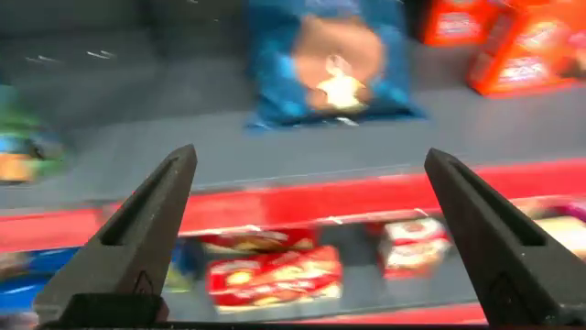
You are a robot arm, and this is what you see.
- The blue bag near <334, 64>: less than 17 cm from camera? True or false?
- false
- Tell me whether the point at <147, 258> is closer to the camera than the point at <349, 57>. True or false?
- true
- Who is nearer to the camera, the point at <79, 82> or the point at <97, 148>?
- The point at <97, 148> is in front.
